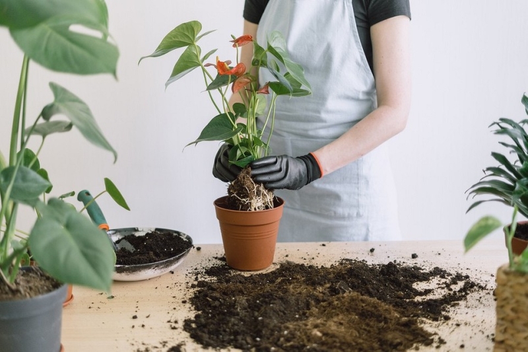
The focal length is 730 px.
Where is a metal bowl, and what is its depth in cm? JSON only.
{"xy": [149, 267], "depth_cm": 144.4}
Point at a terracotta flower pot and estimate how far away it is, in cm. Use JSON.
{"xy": [249, 235], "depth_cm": 150.9}
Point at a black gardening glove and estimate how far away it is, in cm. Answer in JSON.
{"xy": [285, 171], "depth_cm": 160.7}
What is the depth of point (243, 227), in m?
1.508
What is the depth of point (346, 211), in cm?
193.1
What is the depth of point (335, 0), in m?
1.850
